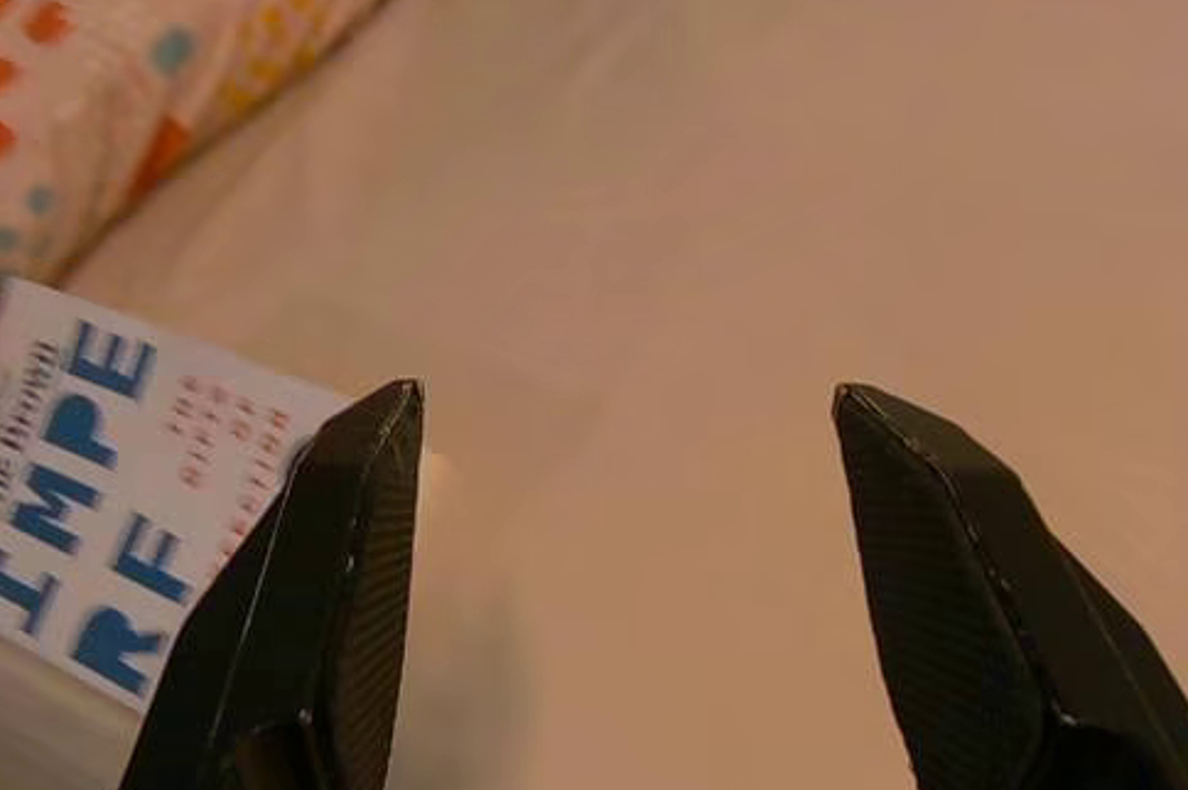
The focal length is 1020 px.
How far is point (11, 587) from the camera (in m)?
0.432
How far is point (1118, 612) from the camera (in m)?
0.075
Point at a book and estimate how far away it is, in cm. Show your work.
Pixel: (126, 445)
Endpoints: (54, 664), (179, 337)
Size in pixels = √((179 - 54)² + (664 - 337)²) = 350 px
Real size ≈ 14.2 cm
Depth = focal length · real size / size in pixels = 1020 · 14.2 / 350 = 41.4 cm
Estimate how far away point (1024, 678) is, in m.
0.072
